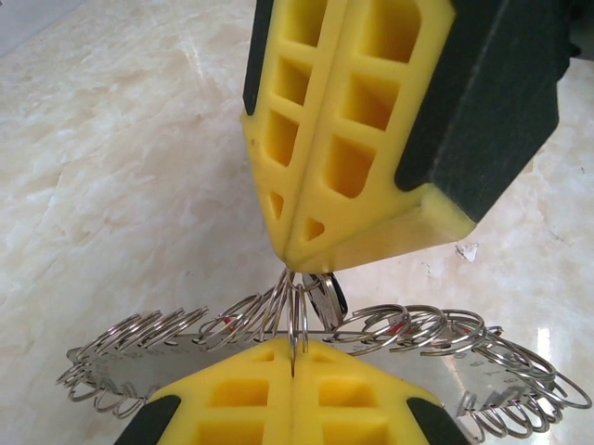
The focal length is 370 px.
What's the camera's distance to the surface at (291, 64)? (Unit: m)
Approx. 0.075 meters.
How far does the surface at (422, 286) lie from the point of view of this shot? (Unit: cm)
Approx. 22.9 centimeters.
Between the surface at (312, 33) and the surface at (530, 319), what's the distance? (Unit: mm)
Approx. 212 millimeters.
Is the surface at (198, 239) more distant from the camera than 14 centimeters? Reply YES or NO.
YES.
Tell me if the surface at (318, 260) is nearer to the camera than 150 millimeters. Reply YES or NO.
YES.
